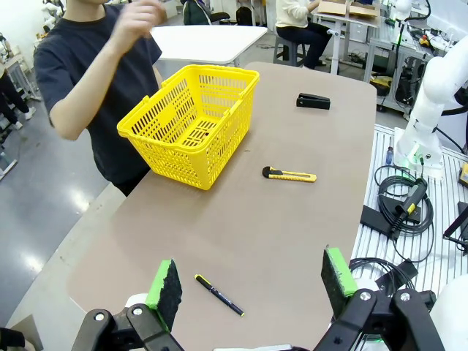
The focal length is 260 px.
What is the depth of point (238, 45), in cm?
135.3
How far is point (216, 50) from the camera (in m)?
1.33
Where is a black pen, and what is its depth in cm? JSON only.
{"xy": [202, 281], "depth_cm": 52.9}
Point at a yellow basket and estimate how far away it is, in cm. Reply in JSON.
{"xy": [186, 129], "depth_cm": 84.4}
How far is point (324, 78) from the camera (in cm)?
102.0
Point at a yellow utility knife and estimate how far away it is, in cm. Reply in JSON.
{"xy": [268, 172], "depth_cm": 70.3}
